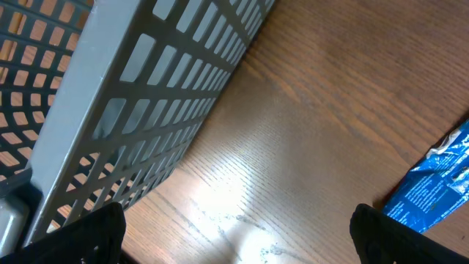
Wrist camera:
Does the end effector need a leftward or rightward shift to align with the blue packet?
right
How far off is the blue packet from whoever took this picture? Round it.
0.27 m
